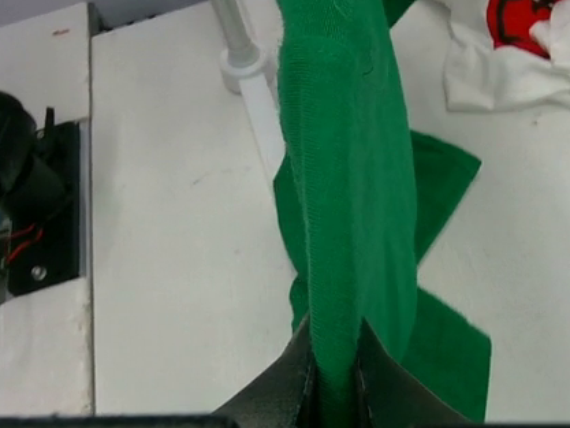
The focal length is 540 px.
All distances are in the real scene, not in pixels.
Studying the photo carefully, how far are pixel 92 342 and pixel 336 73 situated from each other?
46.3 cm

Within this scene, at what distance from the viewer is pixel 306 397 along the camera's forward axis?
86 mm

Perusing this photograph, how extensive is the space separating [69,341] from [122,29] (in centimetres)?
40.6

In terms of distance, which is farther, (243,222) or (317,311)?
(243,222)

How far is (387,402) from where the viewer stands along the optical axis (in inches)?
3.19

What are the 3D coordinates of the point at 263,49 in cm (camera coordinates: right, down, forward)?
(-2.2, -17.8, 60.0)

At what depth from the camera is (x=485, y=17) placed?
535 millimetres

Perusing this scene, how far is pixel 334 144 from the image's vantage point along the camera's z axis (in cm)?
11.7

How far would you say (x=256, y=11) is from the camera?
673mm

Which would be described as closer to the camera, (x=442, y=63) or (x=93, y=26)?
(x=442, y=63)

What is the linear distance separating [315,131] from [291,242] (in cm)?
39.2

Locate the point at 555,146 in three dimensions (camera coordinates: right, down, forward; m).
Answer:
(0.256, -0.064, 0.489)

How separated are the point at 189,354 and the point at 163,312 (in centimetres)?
5.1

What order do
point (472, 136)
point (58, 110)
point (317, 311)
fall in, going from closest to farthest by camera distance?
point (317, 311) → point (472, 136) → point (58, 110)

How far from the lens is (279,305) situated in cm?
48.4

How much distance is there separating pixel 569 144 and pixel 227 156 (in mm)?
341

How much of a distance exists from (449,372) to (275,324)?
155 mm

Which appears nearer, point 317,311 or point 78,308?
point 317,311

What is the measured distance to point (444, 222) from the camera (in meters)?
0.478

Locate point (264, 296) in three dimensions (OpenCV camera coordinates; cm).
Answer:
(-1.8, 7.5, 49.2)

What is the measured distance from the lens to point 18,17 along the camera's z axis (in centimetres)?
74.9

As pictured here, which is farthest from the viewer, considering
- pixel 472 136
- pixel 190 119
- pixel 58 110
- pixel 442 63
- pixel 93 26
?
pixel 93 26

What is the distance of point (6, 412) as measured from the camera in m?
0.499
